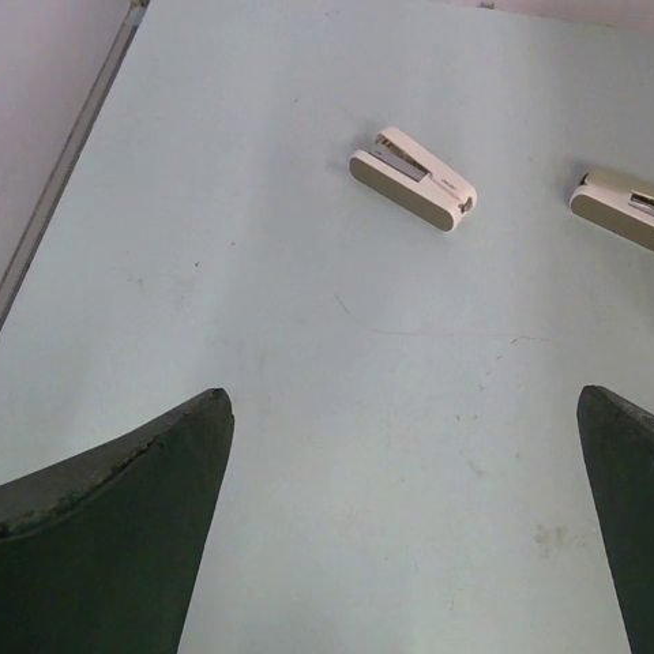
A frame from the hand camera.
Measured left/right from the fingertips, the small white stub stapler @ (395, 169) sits 1.1 centimetres to the left.
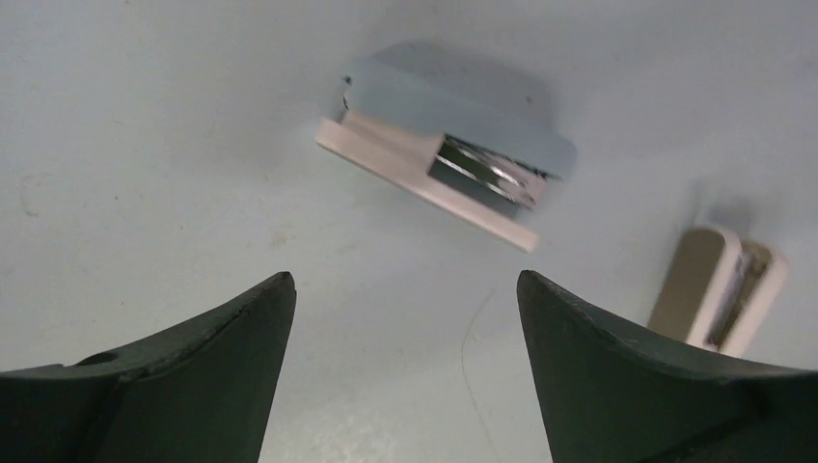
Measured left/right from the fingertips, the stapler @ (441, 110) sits 1.4 centimetres to the right.
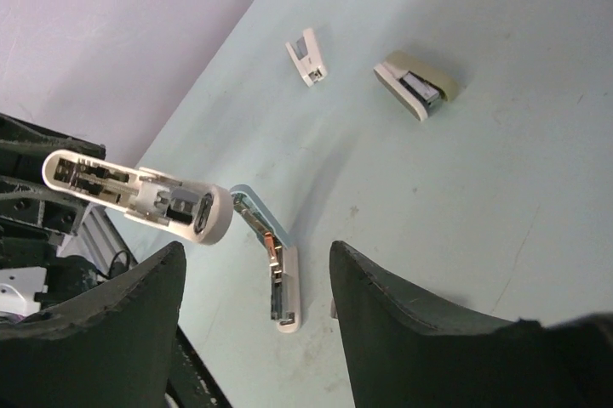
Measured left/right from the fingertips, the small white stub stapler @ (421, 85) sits 19.0 centimetres to the right.
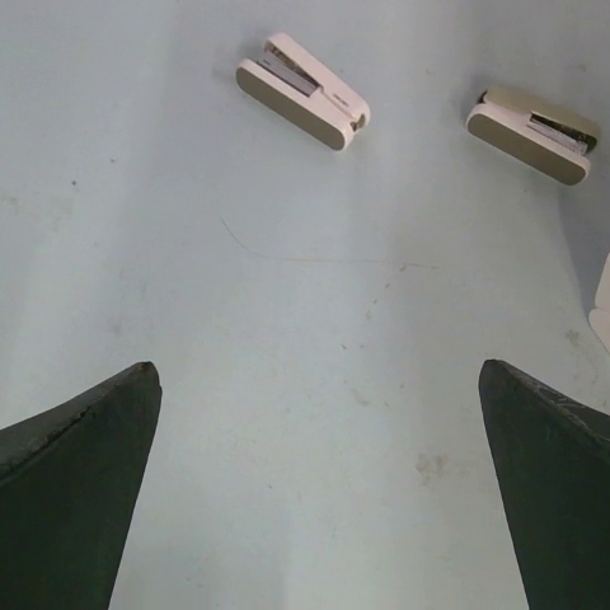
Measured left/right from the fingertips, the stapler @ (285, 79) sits 2.9 centimetres to the left.
